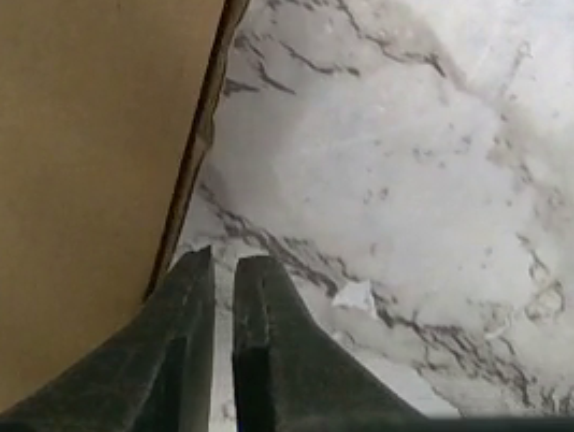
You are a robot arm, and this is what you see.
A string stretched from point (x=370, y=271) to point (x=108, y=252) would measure 6.7 centimetres.
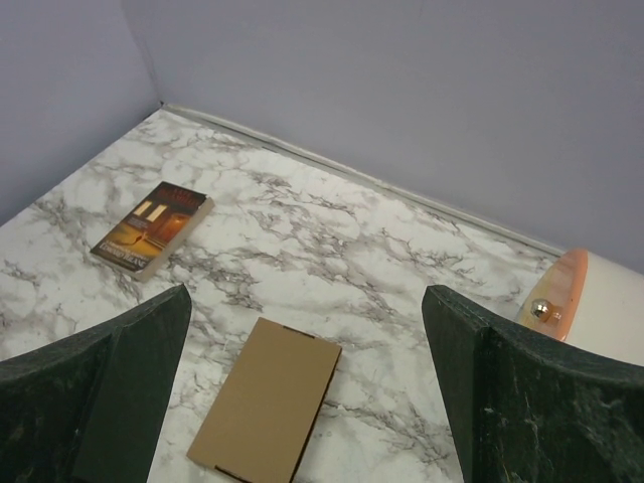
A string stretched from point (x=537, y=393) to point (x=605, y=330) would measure 32.4 centimetres.
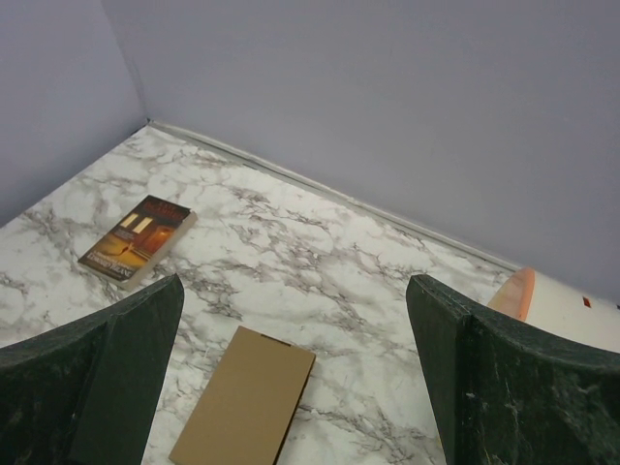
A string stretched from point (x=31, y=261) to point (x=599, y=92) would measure 96.1 centimetres.
